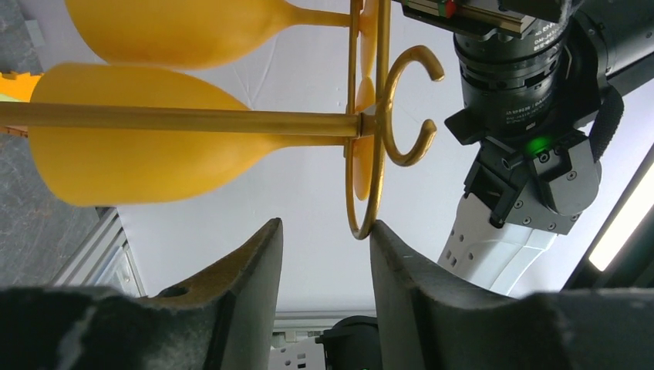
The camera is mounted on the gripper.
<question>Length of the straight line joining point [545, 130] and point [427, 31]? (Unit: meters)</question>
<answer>0.293</answer>
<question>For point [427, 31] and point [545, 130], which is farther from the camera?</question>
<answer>point [427, 31]</answer>
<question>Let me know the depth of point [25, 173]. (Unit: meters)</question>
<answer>0.371</answer>
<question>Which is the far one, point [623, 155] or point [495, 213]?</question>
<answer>point [623, 155]</answer>
